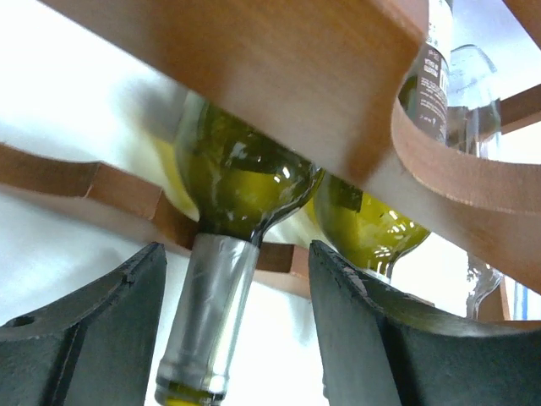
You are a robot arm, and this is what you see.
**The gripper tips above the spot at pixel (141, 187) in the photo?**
No

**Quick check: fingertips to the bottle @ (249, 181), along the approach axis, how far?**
Around 17 millimetres

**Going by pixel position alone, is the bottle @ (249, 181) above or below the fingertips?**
Above

